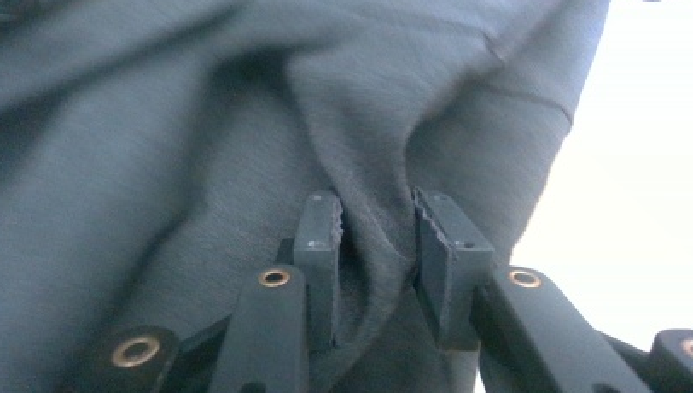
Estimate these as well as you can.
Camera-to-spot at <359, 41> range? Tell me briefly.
Roughly 119 mm from the viewpoint.
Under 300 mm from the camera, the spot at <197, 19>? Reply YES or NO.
YES
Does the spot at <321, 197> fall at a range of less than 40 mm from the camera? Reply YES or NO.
NO
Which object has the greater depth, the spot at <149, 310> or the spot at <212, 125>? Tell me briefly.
It would be the spot at <212, 125>.
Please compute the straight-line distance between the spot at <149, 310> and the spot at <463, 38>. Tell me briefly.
I get 121 mm.
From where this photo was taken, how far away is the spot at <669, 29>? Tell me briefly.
It's 179 mm away.
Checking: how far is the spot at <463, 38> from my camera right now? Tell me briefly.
114 mm from the camera.
